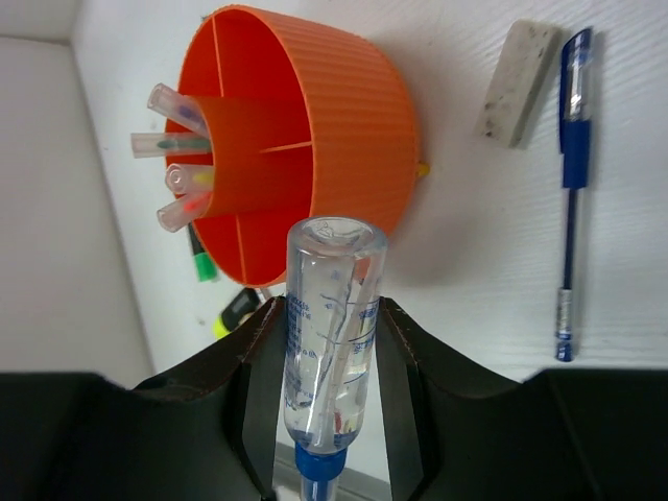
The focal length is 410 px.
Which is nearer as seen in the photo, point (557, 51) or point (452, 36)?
point (557, 51)

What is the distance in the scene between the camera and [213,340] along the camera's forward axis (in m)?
0.526

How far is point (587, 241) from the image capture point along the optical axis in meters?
0.184

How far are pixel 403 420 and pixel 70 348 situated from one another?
78.2cm

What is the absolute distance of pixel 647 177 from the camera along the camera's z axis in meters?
0.164

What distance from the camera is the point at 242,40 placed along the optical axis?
0.221m

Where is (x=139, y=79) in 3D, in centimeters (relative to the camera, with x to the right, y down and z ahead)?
(-26.3, -23.2, 56.0)

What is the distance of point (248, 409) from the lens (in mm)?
81

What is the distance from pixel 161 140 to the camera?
21.7 centimetres

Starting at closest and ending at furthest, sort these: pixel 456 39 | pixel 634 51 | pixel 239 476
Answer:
1. pixel 239 476
2. pixel 634 51
3. pixel 456 39

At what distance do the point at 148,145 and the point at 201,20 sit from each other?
25.8 centimetres

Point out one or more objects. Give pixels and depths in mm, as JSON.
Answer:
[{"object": "blue pen", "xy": [569, 188], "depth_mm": 186}, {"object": "grey eraser", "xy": [520, 81], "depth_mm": 187}, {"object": "blue-white marker", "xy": [328, 334], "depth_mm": 130}, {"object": "orange tub", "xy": [313, 136], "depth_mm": 170}]

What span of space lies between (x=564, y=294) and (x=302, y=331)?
134 millimetres

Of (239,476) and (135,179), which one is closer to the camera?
(239,476)

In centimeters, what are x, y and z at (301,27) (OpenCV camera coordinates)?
(-1.4, -10.3, 19.1)

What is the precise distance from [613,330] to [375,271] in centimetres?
13.1

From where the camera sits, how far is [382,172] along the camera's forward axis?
0.203 meters

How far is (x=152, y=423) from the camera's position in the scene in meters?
0.046
